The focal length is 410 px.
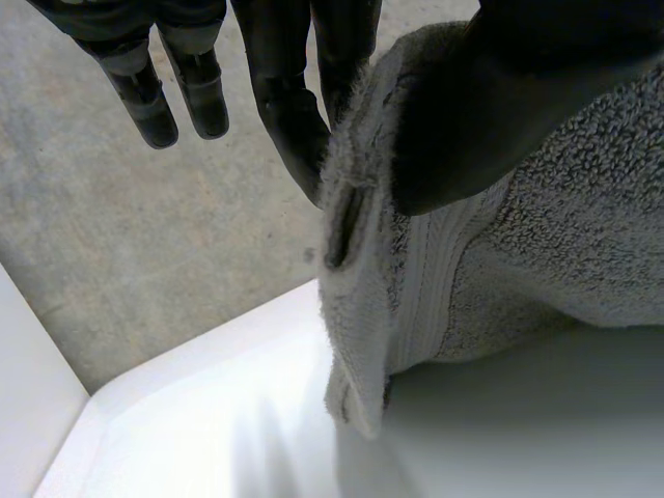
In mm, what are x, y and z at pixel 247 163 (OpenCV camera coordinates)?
(-136, -141, 646)

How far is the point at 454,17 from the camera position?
698 mm

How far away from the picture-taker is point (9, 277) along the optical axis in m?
0.58

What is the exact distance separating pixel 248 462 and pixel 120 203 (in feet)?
1.45

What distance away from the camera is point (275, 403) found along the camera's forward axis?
1.295 feet

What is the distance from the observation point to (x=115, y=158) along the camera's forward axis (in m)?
0.59

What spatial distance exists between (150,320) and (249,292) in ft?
0.53

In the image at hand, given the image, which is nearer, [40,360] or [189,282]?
[40,360]

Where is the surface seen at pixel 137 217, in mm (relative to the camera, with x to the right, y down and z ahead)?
(-297, -53, 615)

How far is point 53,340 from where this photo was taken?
610 millimetres

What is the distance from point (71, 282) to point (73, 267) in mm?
24

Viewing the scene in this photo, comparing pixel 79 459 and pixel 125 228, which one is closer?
pixel 79 459

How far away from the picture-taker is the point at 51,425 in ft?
1.63

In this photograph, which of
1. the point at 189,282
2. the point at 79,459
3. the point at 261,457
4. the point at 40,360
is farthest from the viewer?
the point at 189,282

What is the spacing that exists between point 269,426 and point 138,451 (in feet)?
0.50

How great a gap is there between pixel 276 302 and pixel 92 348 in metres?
0.29

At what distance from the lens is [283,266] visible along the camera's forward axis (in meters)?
0.69

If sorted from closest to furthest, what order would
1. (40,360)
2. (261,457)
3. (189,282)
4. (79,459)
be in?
1. (261,457)
2. (79,459)
3. (40,360)
4. (189,282)

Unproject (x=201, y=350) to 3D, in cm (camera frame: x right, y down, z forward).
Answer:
(-19.4, 14.5, 60.1)

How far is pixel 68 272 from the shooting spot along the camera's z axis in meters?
0.60

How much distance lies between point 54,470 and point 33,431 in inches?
2.16

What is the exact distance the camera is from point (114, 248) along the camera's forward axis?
614 millimetres
